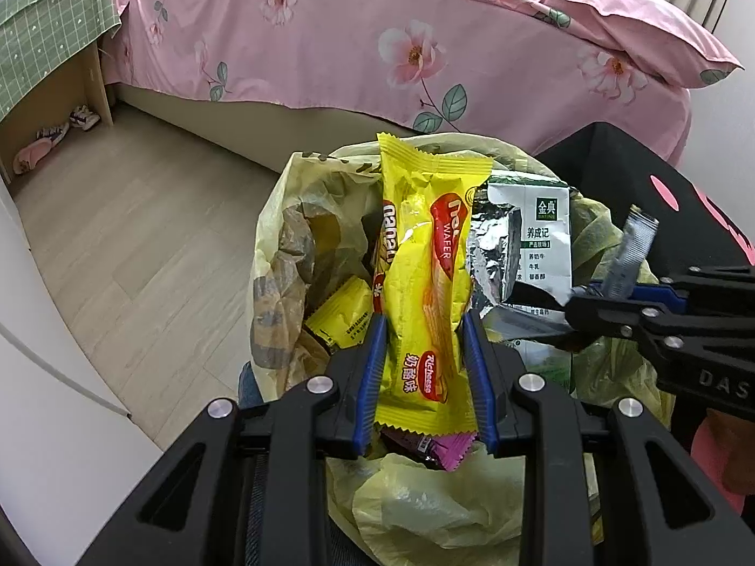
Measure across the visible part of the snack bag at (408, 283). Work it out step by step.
Physical size ≈ 3.8 cm
Opposite edges: (373, 282), (470, 286)
Apparent size = √((470 - 373)² + (286 - 282)²) = 97 px
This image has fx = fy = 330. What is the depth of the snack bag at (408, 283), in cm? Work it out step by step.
Depth = focal length · physical size / apparent size = 330 · 3.8 / 97 = 12.9 cm
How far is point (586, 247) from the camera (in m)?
0.21
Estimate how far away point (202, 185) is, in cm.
78.3
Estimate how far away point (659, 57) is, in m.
0.33
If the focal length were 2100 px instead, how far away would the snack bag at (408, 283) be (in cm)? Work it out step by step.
Depth = focal length · physical size / apparent size = 2100 · 3.8 / 97 = 82.3 cm
